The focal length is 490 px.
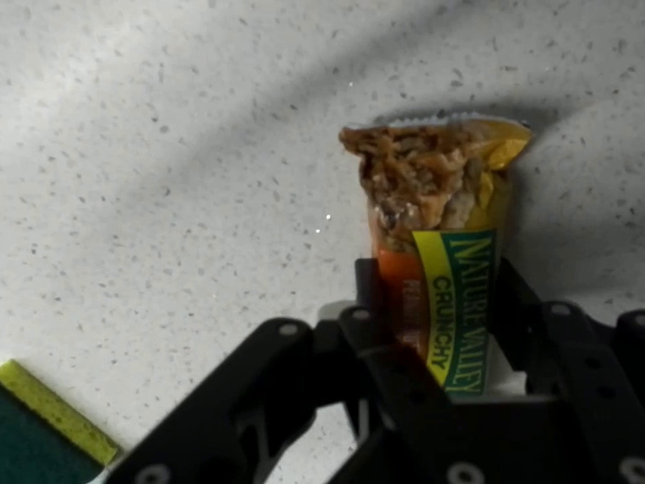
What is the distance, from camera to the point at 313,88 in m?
0.155

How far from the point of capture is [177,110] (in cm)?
16.8

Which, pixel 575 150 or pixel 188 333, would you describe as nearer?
pixel 575 150

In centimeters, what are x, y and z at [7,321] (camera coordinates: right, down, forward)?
(-14.5, 3.7, 23.4)

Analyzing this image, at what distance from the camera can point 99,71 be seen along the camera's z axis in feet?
0.551

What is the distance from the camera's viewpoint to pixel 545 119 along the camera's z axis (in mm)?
145

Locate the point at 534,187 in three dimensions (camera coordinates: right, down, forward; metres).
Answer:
(0.068, -0.017, 0.155)

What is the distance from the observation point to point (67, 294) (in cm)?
21.8

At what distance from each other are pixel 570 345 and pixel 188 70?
137 mm

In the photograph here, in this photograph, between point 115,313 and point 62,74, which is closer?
point 62,74

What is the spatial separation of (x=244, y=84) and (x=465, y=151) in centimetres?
7.4

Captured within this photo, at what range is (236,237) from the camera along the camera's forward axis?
18.7 centimetres

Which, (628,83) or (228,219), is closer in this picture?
(628,83)

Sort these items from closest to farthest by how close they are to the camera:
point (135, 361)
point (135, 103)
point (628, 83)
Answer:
point (628, 83)
point (135, 103)
point (135, 361)

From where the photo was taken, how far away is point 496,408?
0.091 metres

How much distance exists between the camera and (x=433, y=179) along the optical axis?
0.450ft

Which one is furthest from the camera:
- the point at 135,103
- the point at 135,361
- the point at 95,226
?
the point at 135,361

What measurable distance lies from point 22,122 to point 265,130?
9.2 cm

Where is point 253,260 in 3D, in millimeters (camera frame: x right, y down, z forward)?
(-26, 7, 190)

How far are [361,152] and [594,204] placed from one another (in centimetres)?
7.8

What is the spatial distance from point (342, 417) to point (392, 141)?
0.134 m

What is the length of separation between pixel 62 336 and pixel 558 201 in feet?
0.712

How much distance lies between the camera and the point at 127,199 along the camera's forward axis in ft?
0.621
